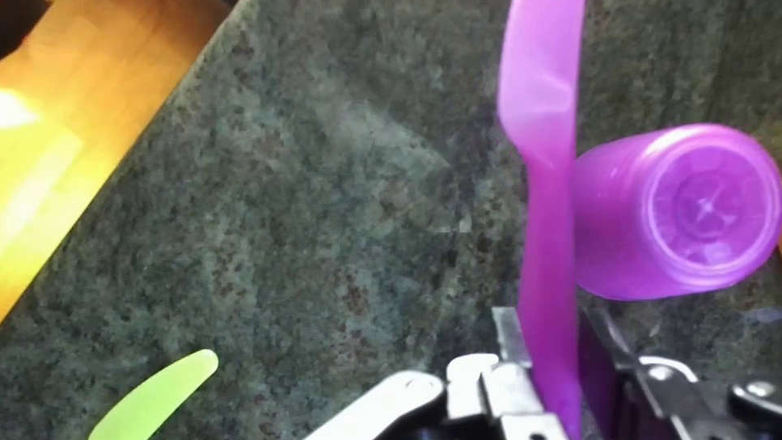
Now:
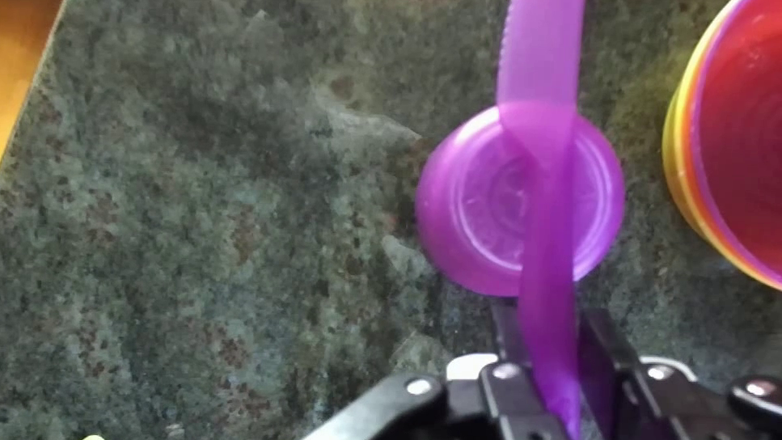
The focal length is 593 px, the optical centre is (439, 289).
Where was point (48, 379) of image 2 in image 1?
[178, 289]
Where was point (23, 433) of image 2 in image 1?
[141, 334]
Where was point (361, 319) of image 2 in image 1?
[478, 293]
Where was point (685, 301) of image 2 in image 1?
[766, 336]
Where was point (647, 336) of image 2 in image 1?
[727, 361]
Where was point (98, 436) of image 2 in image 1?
[211, 351]
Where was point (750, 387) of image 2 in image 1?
on the gripper
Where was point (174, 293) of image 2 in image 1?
[315, 234]
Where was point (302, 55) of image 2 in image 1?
[481, 48]
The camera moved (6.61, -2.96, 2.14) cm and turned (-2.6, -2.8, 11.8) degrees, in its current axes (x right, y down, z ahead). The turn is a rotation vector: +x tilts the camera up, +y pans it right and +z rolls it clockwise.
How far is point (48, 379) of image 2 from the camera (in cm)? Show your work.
Same point in image 1: (178, 289)
Lens distortion: small
Without the rotation = (178, 289) rotated by (2.6, 2.8, -11.8) degrees = (215, 312)
Parallax in x = 215 − 48 = 167 px
Pixels from centre = 215 − 439 = -224 px
Depth = (focal length × move right − pixels from centre × move ahead) ÷ parallax = (593 × 6.61 − (-224) × 2.14) ÷ 167 = (3919.73 − (-479.36)) ÷ 167 = 4399.09 ÷ 167 = 26.3 cm
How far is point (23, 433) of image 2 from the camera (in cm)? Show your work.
Same point in image 1: (141, 334)
Lens distortion: small
Without the rotation = (141, 334) rotated by (2.6, 2.8, -11.8) degrees = (190, 362)
Parallax in x = 190 − 23 = 167 px
Pixels from centre = 190 − 439 = -249 px
Depth = (focal length × move right − pixels from centre × move ahead) ÷ parallax = (593 × 6.61 − (-249) × 2.14) ÷ 167 = (3919.73 − (-532.86)) ÷ 167 = 4452.59 ÷ 167 = 26.7 cm
